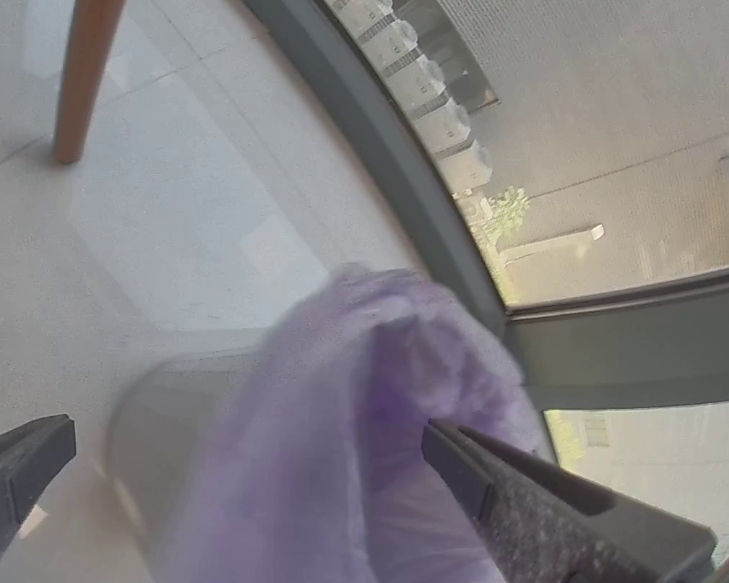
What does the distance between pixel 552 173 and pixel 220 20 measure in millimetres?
507

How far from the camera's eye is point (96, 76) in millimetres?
162

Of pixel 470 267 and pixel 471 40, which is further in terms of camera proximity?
pixel 470 267

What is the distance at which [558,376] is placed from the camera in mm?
561

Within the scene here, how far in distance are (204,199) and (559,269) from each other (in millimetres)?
567

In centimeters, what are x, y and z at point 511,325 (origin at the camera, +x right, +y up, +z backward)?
(26.5, -6.2, -69.0)

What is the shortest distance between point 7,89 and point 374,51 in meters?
0.48

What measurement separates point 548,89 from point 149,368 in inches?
22.57

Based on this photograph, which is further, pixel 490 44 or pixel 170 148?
pixel 490 44

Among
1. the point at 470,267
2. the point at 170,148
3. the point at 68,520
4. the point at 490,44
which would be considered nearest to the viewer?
the point at 68,520

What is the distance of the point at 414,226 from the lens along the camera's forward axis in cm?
57.8

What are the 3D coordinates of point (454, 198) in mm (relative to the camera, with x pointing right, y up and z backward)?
(151, 147, -620)

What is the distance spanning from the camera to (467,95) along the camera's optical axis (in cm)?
50.8

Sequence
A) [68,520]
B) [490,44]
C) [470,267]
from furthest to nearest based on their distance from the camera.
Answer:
[470,267] > [490,44] > [68,520]

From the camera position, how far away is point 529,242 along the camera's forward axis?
0.62m

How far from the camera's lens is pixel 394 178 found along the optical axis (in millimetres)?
537

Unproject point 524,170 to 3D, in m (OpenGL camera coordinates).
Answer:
(0.246, 0.170, -0.552)

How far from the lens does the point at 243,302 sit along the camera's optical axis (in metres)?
0.37

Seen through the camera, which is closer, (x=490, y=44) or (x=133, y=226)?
(x=133, y=226)

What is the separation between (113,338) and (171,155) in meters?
0.19

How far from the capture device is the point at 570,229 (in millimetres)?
580

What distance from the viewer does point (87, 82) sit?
0.16m

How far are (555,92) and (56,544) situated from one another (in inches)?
28.71
